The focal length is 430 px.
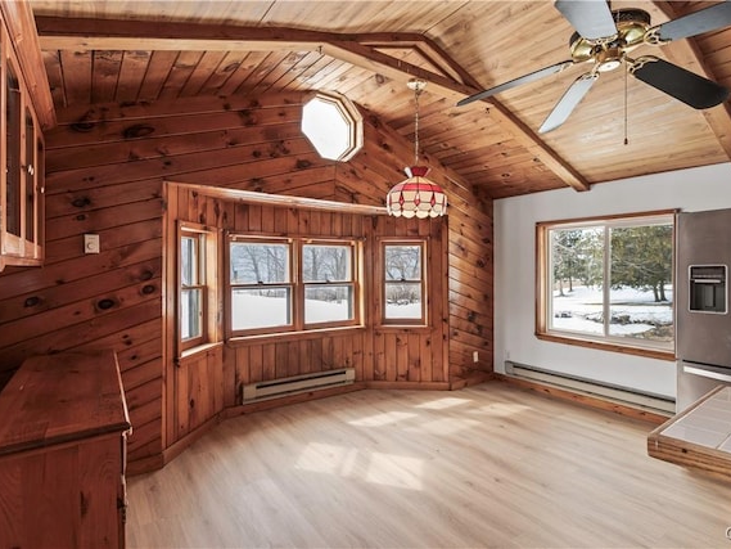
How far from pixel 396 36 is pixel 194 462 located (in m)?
3.46

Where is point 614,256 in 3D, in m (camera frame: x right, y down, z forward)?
(2.62, -0.19, 4.48)

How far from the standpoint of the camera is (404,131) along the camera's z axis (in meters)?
4.69

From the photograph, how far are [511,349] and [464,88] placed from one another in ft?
10.8

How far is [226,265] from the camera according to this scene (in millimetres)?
4100

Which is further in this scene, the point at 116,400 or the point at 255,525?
the point at 255,525

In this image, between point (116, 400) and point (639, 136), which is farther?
point (639, 136)

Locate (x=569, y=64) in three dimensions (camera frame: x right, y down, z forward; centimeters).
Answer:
(90, -93, 189)

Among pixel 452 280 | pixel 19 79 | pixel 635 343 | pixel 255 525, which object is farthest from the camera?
pixel 452 280

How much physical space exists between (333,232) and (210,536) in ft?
10.5

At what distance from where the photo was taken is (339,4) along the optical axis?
2.46 meters

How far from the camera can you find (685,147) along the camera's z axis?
3.57 m

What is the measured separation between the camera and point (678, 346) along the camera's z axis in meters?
3.34

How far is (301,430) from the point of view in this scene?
381cm

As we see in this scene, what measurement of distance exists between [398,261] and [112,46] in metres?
3.57

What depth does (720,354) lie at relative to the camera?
310cm

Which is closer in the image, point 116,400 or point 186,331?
point 116,400

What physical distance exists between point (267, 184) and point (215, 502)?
2.46 meters

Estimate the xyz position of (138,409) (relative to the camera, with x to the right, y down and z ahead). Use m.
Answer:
(-1.64, 0.98, 3.09)

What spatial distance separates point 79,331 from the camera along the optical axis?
9.49 ft

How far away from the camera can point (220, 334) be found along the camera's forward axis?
4.08 m

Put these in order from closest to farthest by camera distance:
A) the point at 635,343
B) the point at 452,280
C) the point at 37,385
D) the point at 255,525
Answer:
the point at 37,385, the point at 255,525, the point at 635,343, the point at 452,280

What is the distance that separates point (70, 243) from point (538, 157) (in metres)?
4.00
